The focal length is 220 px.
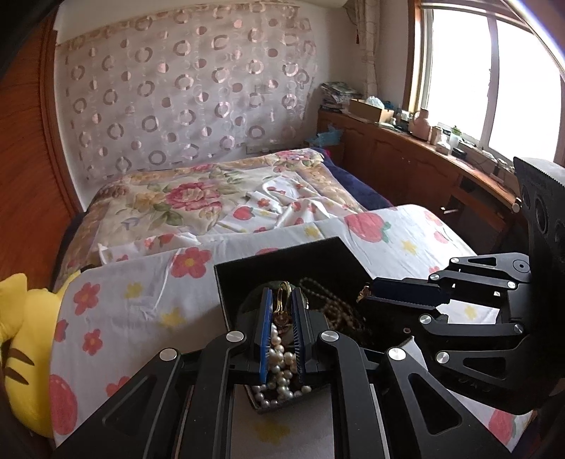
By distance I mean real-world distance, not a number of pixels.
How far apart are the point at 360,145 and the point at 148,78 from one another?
1.847 meters

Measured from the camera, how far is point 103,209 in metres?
0.761

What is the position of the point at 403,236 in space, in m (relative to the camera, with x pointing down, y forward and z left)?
(-0.007, 0.318, -0.199)

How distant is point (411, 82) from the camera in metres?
1.226

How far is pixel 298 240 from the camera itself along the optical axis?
0.980 feet

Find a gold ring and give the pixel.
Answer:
(280, 306)

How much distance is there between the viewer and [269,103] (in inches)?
66.34

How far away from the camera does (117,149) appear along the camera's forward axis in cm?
134.8

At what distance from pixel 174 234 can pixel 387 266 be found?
0.533 m

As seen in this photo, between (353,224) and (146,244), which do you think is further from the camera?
(146,244)

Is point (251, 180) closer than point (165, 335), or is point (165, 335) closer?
point (165, 335)

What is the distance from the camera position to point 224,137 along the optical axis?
5.772 ft

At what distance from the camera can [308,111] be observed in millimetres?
1859

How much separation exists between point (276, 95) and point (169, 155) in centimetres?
109.4

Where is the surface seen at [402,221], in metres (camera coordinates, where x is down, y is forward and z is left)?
(-0.033, 0.348, -0.216)

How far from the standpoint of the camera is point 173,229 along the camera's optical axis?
2.393ft

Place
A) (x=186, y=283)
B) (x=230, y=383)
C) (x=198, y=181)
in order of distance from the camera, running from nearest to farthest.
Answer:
1. (x=230, y=383)
2. (x=186, y=283)
3. (x=198, y=181)

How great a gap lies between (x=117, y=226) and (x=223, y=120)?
139.3 centimetres
